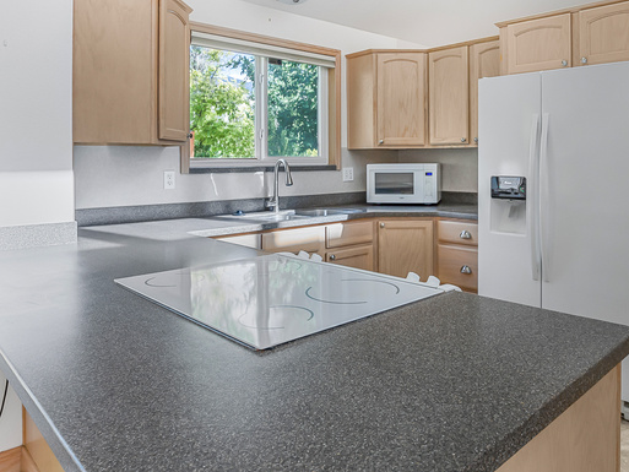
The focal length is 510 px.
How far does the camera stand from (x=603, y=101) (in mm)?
2187

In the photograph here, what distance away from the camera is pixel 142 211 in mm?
3137

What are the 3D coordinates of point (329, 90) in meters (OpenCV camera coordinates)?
(0.14, -1.18, 4.02)

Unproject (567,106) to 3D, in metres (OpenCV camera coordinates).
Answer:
(1.27, -0.65, 2.32)

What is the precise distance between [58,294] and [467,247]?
2546 millimetres

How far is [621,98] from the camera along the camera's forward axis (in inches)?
83.7

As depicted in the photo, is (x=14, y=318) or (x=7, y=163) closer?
(x=14, y=318)

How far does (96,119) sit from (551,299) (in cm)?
236

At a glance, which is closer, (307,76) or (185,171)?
(185,171)

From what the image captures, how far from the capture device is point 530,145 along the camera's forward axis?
2.49 metres

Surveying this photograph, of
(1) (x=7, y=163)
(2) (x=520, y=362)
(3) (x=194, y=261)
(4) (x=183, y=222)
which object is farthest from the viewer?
(4) (x=183, y=222)

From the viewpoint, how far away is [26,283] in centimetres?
148

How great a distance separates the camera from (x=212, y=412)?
664mm

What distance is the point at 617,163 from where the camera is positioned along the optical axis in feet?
7.14

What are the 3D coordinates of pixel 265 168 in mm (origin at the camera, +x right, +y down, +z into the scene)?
(-319, -496, 3682)

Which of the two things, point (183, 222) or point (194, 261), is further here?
point (183, 222)

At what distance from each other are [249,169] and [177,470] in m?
3.16

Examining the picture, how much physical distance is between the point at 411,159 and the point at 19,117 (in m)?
3.00

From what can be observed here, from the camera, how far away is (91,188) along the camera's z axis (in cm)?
296

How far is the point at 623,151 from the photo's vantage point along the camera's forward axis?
215cm

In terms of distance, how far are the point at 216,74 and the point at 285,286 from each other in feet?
8.48

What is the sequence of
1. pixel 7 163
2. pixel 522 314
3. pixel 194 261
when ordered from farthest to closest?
pixel 7 163, pixel 194 261, pixel 522 314

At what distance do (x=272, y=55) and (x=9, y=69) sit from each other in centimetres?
192
